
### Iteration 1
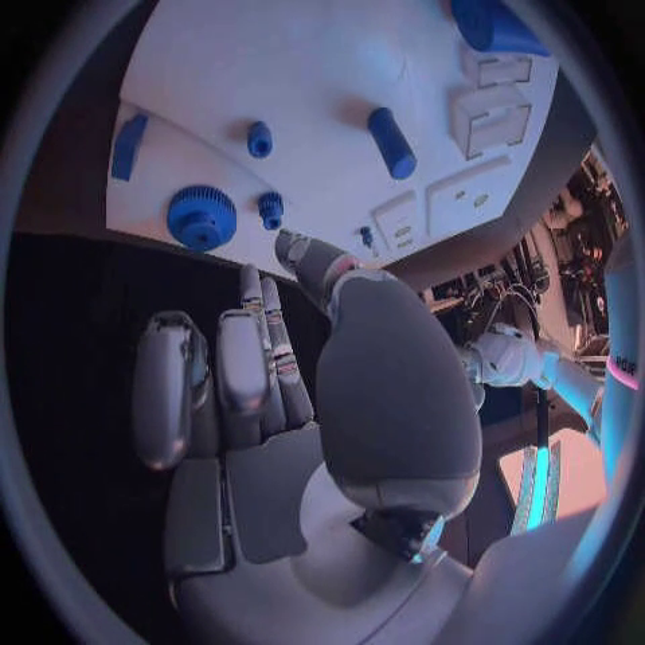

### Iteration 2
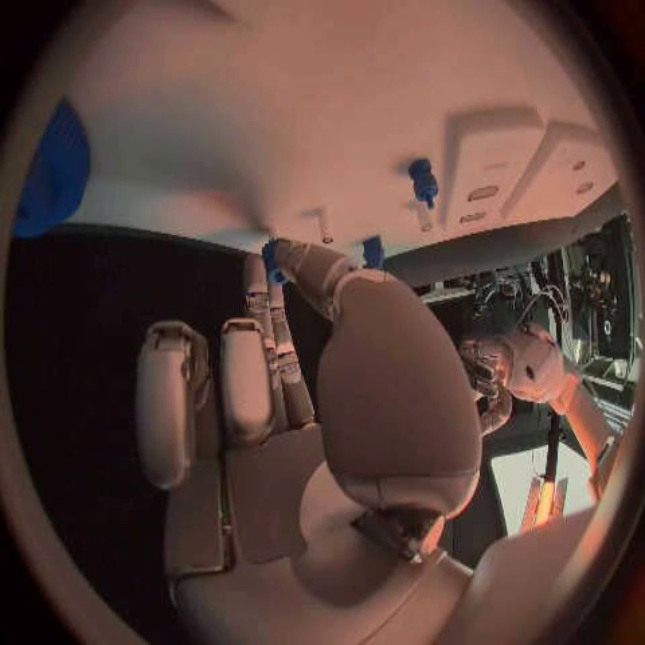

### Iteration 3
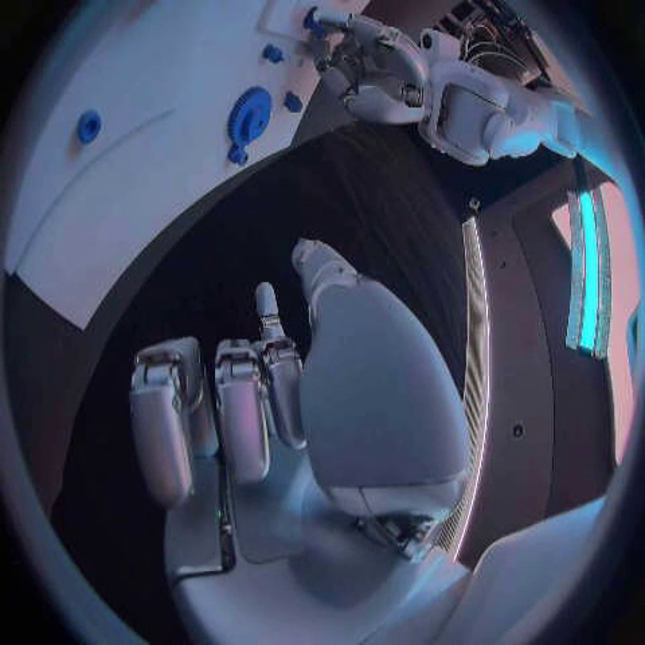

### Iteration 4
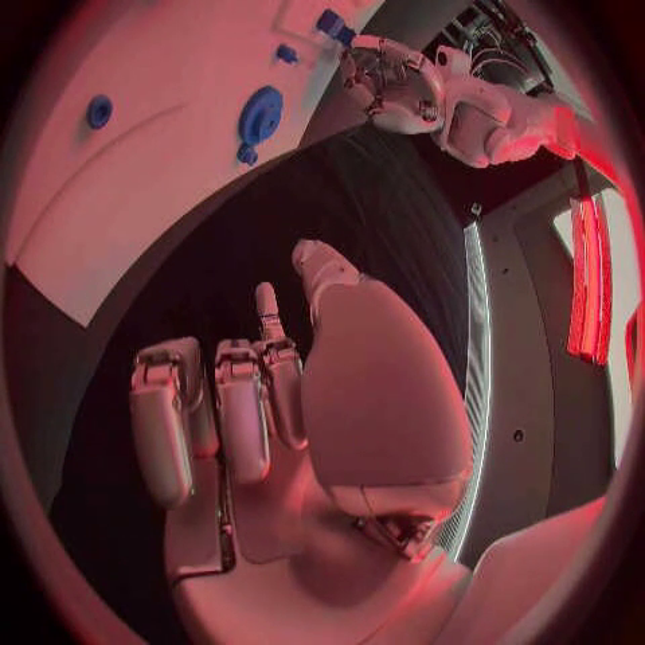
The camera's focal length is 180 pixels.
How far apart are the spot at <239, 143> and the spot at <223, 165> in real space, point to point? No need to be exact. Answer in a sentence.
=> Between the spot at <239, 143> and the spot at <223, 165>, the distance is 0.03 metres.
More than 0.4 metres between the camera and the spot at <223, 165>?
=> No
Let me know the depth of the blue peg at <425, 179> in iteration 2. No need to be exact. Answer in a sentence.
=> The camera depth at the blue peg at <425, 179> in iteration 2 is 0.08 metres.
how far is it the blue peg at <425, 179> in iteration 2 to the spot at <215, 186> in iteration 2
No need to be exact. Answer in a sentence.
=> A straight line from the blue peg at <425, 179> in iteration 2 to the spot at <215, 186> in iteration 2 would be 0.11 metres long.
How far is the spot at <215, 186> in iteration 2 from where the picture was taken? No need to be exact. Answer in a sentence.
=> The distance between the lens and the spot at <215, 186> in iteration 2 is 0.07 metres.
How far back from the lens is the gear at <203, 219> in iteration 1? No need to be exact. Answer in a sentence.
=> In camera coordinates, the gear at <203, 219> in iteration 1 has a depth of 0.11 metres.
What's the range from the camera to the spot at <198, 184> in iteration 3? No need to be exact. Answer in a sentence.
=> The z-distance from the camera to the spot at <198, 184> in iteration 3 is 0.16 metres.
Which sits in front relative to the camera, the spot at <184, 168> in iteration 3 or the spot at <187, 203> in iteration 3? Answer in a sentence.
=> Comparing the spot at <184, 168> in iteration 3 and the spot at <187, 203> in iteration 3, the smaller distance from the camera belongs to the spot at <184, 168> in iteration 3.
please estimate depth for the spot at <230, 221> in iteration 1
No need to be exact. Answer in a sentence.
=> The distance between the camera and the spot at <230, 221> in iteration 1 comes out to 0.13 metres.
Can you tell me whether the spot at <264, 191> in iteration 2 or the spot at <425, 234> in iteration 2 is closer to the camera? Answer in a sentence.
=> In the comparison between the spot at <264, 191> in iteration 2 and the spot at <425, 234> in iteration 2, the closer to the camera is the spot at <264, 191> in iteration 2.
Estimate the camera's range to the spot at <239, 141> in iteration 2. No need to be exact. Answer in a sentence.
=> From the lens, the spot at <239, 141> in iteration 2 is about 0.05 metres away.
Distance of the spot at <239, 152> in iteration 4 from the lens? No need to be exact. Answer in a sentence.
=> From the lens, the spot at <239, 152> in iteration 4 is about 0.17 metres away.
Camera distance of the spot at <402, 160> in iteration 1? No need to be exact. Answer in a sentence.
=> The z-distance from the camera to the spot at <402, 160> in iteration 1 is 0.07 metres.
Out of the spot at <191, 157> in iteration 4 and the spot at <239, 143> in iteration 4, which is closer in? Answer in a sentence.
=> Of the two, the spot at <191, 157> in iteration 4 and the spot at <239, 143> in iteration 4, the one nearest the camera is the spot at <191, 157> in iteration 4.
